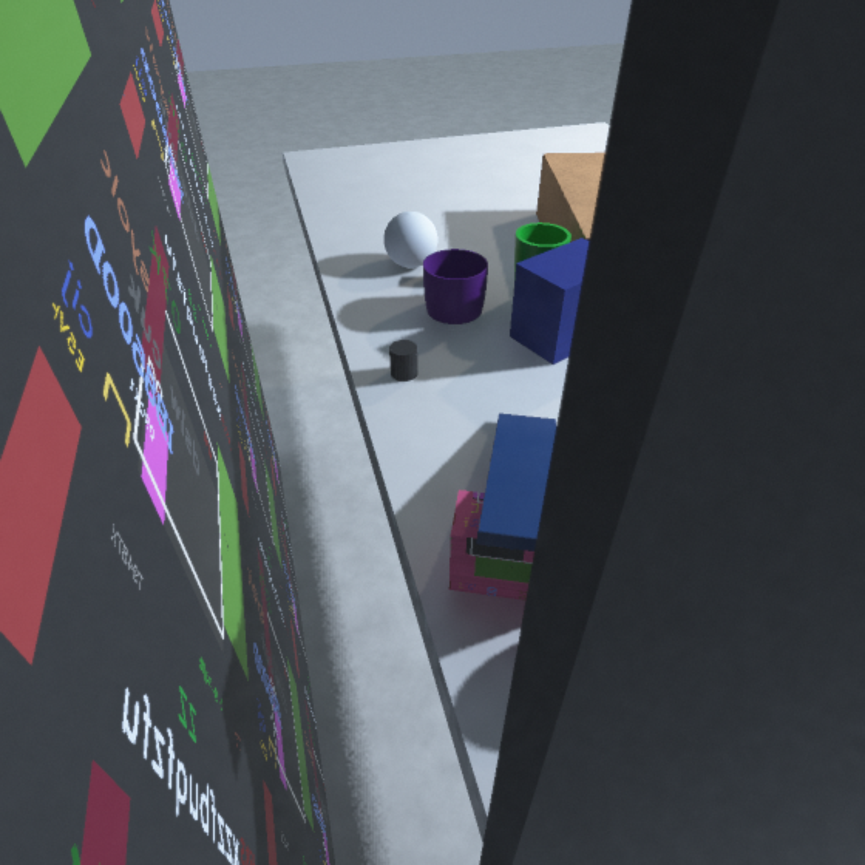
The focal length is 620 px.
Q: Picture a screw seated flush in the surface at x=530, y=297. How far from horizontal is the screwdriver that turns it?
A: 0 deg
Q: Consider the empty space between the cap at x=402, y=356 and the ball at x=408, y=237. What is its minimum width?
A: 6.5 in
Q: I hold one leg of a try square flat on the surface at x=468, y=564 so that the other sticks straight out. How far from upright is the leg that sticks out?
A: 90 deg
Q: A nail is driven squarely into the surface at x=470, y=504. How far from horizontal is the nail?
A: 90 deg
